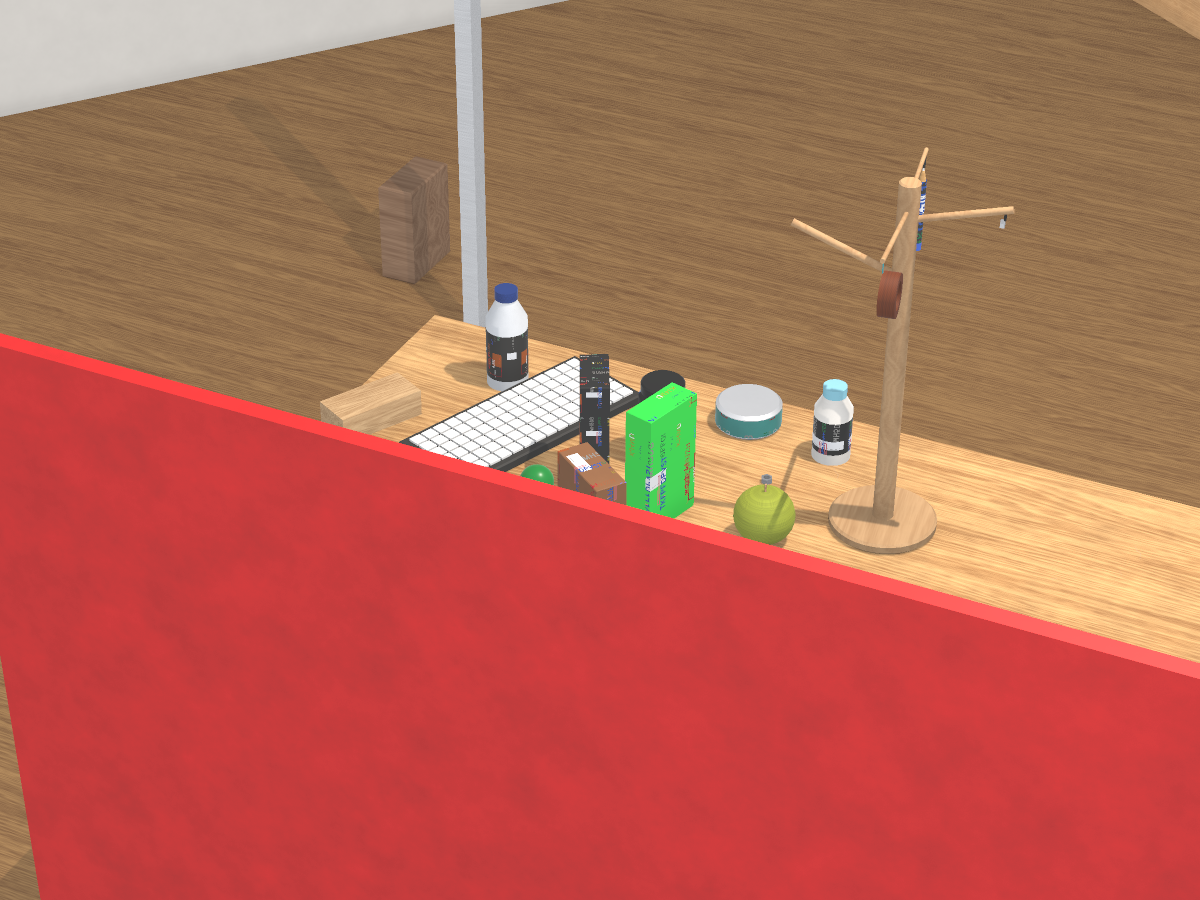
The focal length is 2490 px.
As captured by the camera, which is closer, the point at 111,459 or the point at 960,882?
the point at 960,882

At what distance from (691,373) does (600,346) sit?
200 millimetres

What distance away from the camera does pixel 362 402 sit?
124.23 inches

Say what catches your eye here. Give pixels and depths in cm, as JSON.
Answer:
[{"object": "keyboard", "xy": [518, 420], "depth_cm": 315.8}]

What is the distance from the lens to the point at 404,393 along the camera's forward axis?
124.94 inches

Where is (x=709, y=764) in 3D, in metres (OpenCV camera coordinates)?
(0.100, 0.288, 2.282)

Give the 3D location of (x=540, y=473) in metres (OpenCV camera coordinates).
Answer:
(-0.072, 0.028, 3.018)

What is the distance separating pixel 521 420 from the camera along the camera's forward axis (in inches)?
124.48

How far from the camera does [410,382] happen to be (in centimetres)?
319.5

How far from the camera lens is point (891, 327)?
2840 mm

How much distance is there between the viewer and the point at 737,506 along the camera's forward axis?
115.98 inches

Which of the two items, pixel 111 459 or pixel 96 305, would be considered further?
pixel 96 305

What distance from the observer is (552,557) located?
2.236 metres

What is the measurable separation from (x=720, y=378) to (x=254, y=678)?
93.58 inches

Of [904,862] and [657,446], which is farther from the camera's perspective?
[657,446]

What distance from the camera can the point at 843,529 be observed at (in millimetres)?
2970

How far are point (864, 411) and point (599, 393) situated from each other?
1779 mm

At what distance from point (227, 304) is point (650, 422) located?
227.0cm
